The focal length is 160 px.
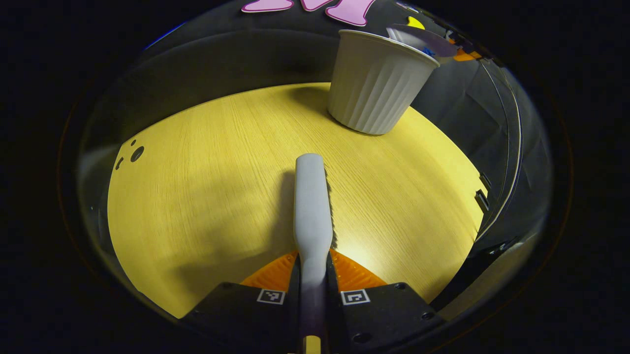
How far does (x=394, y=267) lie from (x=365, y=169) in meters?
0.172

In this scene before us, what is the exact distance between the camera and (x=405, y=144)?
30.2cm

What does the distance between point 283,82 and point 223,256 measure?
0.470 metres

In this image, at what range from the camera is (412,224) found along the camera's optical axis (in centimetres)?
19.5

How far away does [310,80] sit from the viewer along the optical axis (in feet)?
1.268

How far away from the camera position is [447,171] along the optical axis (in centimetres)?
28.3

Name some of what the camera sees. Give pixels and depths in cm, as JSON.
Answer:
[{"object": "broom", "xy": [311, 206], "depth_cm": 13.3}]

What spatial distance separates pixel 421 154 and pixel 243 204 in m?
0.366

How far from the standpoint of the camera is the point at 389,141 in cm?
29.5

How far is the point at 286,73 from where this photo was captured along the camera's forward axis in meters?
0.328

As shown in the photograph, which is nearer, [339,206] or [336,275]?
[336,275]

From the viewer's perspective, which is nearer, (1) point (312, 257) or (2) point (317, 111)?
(1) point (312, 257)

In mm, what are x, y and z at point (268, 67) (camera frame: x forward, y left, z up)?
(282, 113, 319)

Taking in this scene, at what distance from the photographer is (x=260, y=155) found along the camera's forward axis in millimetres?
223

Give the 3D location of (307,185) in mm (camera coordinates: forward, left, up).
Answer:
(148, 6, -5)

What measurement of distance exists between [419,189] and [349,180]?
0.452ft

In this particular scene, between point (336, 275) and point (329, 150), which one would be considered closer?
point (336, 275)

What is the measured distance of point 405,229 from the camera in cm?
18.9
